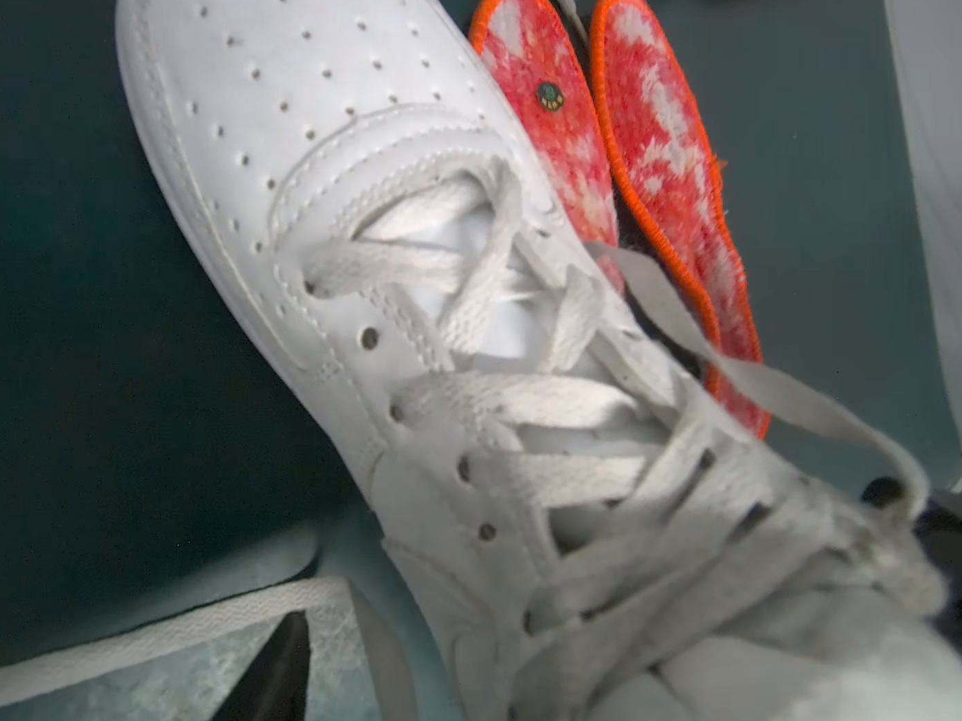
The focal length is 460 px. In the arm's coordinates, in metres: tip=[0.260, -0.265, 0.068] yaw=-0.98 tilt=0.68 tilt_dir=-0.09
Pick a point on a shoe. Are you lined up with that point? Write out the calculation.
Shoe: pixel (400, 278)
Where the gripper would land if it went straight down: (335, 559)
Gap right in the picture ≈ -0.006 m, after correcting for the viewing angle (in raw pixels, the point is right of the landing spot)
Gap up in the picture ≈ 0.069 m
Picture right, in the arm's axes = (cos(yaw), sin(yaw)) = (cos(-0.98), sin(-0.98)) = (0.557, -0.830)
Picture up, in the arm's axes = (-sin(yaw), cos(yaw)) = (0.830, 0.557)
Move = gap right × picture right + gap up × picture up = -0.006 × (0.557, -0.830) + 0.069 × (0.830, 0.557) = (0.054, 0.043) m
New position = tip + move = (0.260, -0.265) + (0.054, 0.043) = (0.314, -0.222) m
Length of the move = √(0.054² + 0.043²) = 0.069 m
Lined up (within 0.02 m)? 0.069 ≥ 0.02, so no
